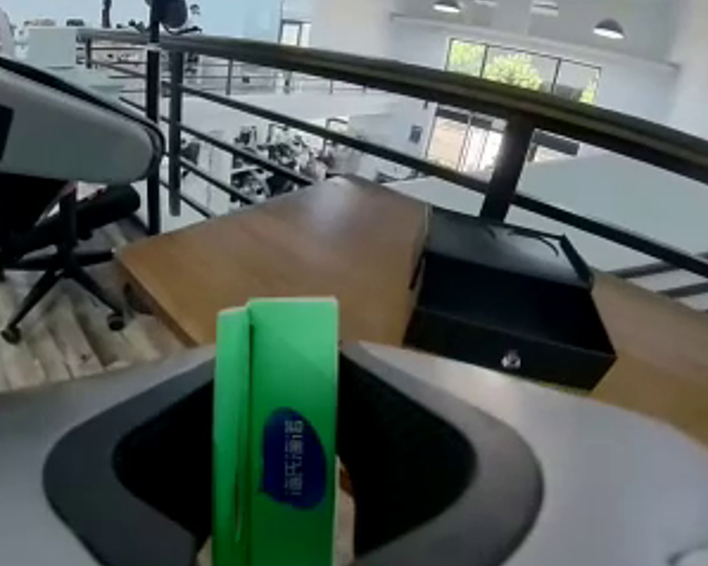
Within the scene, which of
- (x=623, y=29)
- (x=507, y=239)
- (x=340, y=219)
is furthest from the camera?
(x=623, y=29)

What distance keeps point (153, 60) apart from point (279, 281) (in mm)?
914

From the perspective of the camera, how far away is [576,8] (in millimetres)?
3826

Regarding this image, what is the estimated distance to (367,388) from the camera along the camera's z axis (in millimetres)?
93

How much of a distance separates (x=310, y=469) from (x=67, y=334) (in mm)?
1445

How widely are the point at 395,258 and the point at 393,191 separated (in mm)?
289

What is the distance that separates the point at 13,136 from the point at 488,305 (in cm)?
51.5

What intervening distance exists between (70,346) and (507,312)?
1340 mm

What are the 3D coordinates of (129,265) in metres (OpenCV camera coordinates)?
(-0.290, -0.009, 0.421)

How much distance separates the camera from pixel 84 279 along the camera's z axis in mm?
1158

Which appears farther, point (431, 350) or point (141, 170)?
point (431, 350)

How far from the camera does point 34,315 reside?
43.54 inches

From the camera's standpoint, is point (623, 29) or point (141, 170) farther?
point (623, 29)

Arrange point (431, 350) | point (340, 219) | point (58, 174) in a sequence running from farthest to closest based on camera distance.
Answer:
point (340, 219)
point (431, 350)
point (58, 174)

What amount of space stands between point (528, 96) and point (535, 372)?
0.540 meters

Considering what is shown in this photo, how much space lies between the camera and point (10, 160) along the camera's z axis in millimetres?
87

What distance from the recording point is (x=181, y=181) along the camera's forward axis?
1.583 metres

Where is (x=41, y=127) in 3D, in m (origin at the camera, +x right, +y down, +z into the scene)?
(-0.107, -0.046, 0.087)

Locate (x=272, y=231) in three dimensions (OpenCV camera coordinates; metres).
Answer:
(-0.132, -0.079, 0.566)

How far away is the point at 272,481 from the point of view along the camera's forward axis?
8.9cm

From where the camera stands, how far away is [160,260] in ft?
1.455

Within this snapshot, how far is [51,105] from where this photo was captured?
0.279 feet

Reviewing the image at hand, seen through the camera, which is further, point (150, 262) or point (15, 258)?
point (15, 258)
